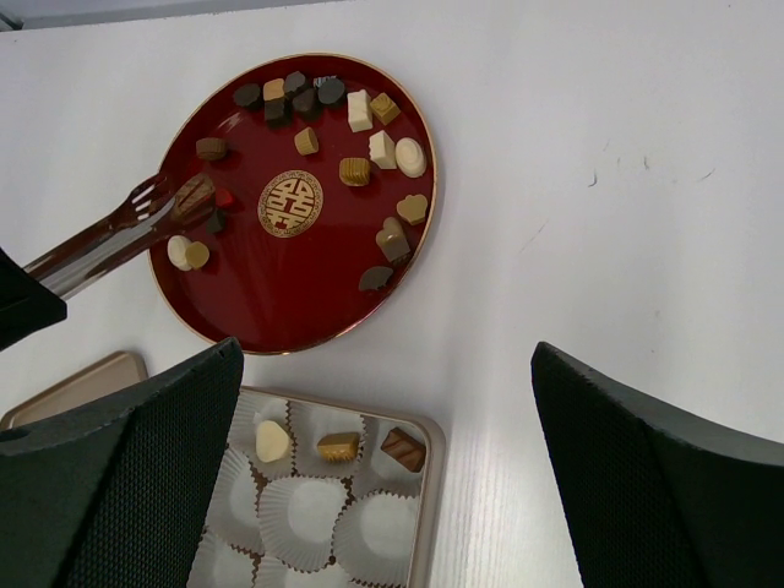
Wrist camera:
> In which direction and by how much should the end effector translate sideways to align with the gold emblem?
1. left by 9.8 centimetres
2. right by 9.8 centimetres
1
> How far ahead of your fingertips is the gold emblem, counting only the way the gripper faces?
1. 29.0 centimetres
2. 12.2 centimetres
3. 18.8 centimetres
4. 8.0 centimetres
1
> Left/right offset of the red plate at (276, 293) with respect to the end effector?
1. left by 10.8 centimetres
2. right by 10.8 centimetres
1
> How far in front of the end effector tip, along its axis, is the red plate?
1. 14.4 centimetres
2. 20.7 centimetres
2
